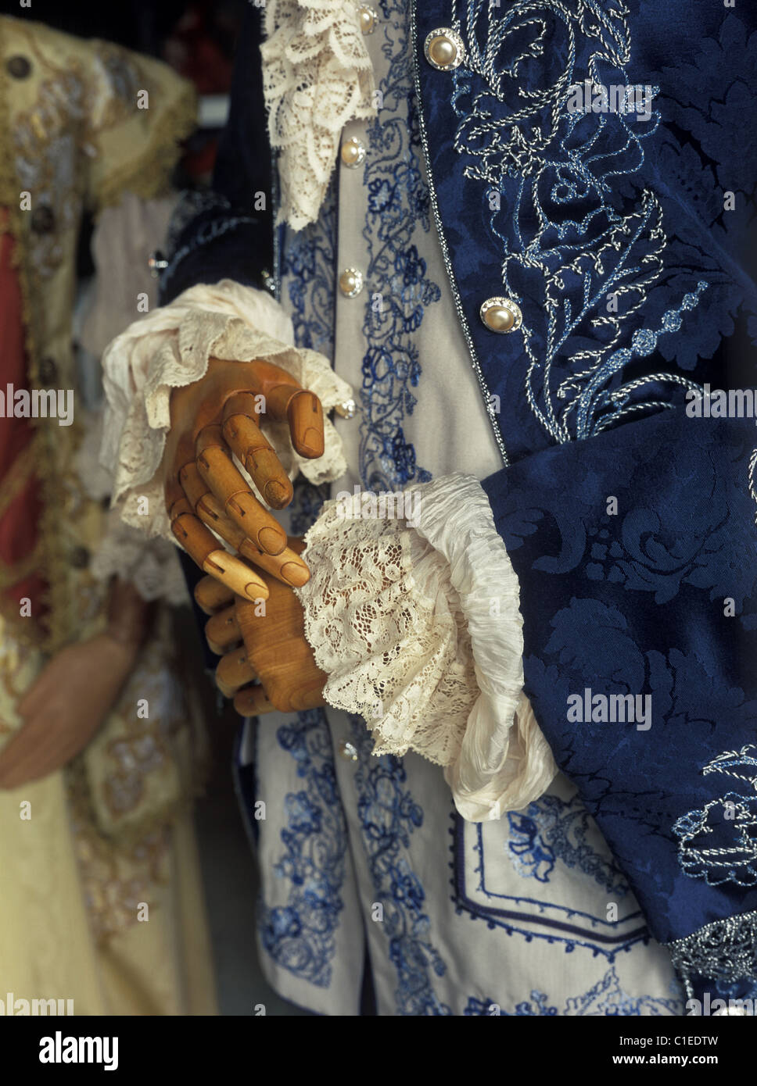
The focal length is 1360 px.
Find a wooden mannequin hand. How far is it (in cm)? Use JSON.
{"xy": [222, 484], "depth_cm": 91.3}
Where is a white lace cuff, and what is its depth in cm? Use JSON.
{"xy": [428, 637], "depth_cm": 90.5}
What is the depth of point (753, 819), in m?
0.89
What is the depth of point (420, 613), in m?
0.89
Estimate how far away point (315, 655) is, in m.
0.94
